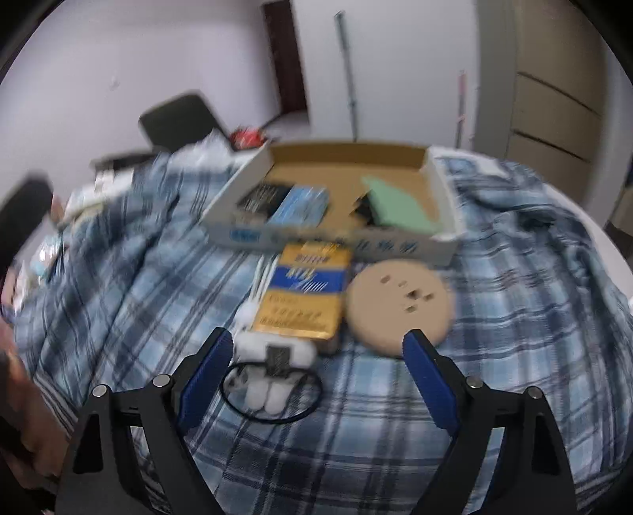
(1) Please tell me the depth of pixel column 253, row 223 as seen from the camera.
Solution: 208mm
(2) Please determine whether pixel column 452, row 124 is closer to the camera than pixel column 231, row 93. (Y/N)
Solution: Y
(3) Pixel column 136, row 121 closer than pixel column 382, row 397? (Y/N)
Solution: N
